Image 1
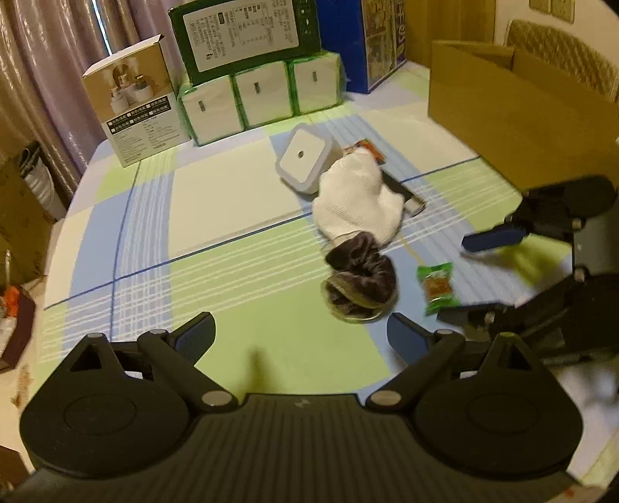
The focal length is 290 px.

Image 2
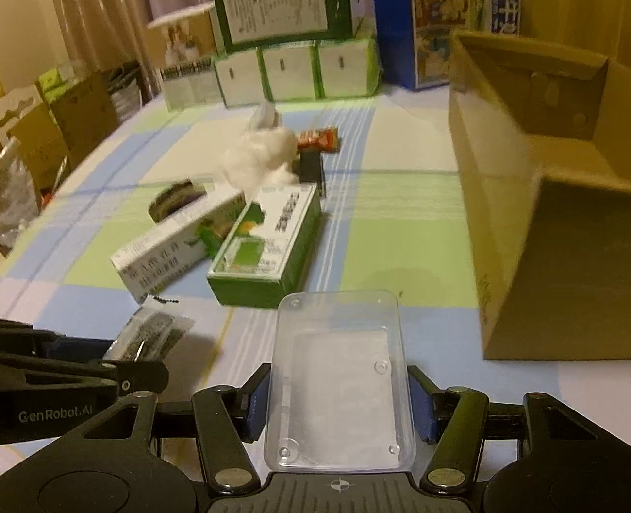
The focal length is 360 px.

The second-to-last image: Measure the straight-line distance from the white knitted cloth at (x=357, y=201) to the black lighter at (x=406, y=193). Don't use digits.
Three inches.
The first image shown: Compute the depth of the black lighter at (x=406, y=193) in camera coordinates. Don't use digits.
Eleven inches.
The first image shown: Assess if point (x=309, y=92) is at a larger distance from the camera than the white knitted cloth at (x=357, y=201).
Yes.
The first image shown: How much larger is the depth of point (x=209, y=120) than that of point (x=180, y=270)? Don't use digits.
Five inches.
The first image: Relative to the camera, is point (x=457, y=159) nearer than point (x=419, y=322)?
No.
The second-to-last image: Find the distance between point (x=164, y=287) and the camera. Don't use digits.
Ten inches.
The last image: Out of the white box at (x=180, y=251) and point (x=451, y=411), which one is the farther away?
The white box at (x=180, y=251).
